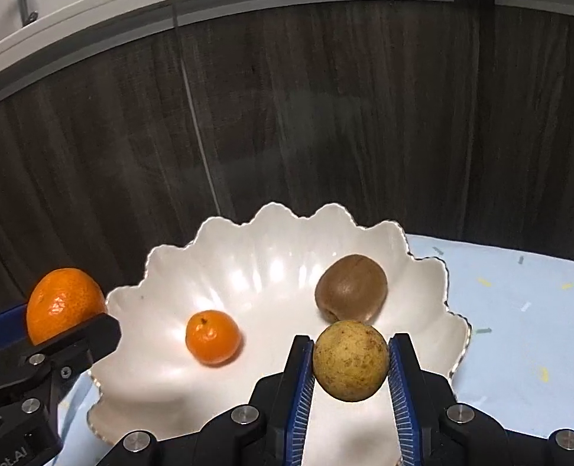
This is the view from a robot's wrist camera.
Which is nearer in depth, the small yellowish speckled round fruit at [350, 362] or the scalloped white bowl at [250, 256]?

The small yellowish speckled round fruit is closer.

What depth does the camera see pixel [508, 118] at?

It's about 18.0 inches away.

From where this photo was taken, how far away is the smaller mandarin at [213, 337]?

Estimated at 11.0 inches.

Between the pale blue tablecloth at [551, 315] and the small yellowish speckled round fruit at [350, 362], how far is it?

The distance is about 11.0 inches.

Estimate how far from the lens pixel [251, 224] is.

14.2 inches from the camera.

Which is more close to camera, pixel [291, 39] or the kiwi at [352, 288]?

The kiwi at [352, 288] is closest.

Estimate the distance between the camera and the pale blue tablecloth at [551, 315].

It's 10.4 inches away.

